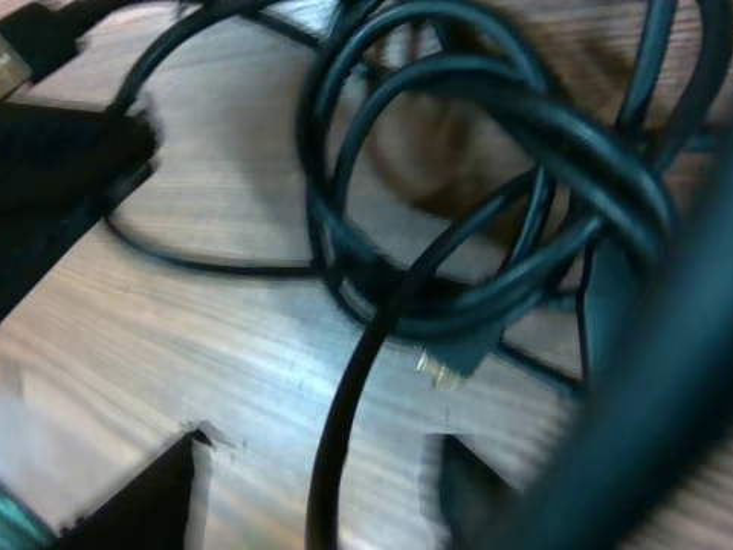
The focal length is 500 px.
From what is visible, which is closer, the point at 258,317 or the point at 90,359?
the point at 258,317

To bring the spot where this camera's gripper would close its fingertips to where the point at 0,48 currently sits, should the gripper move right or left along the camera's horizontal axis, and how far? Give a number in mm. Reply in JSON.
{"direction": "left", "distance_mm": 86}

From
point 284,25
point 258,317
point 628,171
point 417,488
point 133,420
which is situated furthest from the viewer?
point 133,420

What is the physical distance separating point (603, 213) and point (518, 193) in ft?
0.10

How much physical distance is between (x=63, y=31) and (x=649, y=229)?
154 mm

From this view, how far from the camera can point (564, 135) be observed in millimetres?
111

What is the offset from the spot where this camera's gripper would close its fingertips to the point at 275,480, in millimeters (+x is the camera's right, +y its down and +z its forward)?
(-37, 68, 149)

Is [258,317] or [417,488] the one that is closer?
[417,488]

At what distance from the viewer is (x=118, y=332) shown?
0.29m

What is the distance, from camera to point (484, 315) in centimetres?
13.4

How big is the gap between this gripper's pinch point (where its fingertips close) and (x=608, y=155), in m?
0.08

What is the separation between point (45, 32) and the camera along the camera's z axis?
0.413 ft

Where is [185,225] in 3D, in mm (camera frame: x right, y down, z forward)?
(-87, -24, 232)

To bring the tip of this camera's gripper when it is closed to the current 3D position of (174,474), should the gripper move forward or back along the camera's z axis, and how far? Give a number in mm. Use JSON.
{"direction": "back", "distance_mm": 23}

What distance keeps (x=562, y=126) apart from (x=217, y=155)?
147 mm

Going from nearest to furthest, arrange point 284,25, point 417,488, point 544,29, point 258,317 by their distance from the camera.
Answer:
1. point 544,29
2. point 284,25
3. point 417,488
4. point 258,317

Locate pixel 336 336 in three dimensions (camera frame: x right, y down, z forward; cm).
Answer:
(-1.2, 2.5, 19.9)

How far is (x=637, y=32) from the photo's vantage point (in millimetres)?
124

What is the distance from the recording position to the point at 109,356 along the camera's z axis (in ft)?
1.00

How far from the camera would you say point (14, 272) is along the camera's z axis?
0.381ft

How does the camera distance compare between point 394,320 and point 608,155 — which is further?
point 394,320

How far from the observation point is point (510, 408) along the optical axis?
16.7 centimetres

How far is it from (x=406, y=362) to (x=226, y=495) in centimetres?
15.7

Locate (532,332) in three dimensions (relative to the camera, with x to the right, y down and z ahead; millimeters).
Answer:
(50, 18, 156)

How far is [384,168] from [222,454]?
18.4 centimetres

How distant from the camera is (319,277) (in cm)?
19.5
